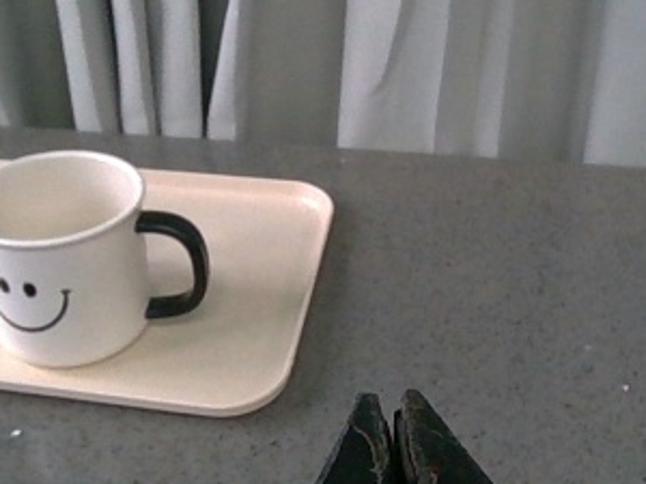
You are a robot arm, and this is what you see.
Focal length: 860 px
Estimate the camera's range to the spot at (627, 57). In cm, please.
roughly 60.5 cm
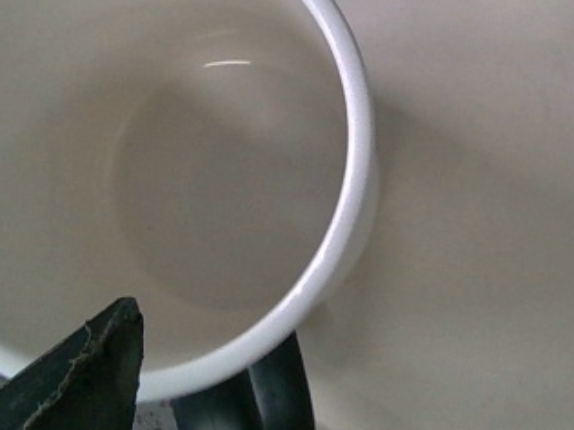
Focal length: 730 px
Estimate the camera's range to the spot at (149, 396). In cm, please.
roughly 13.6 cm
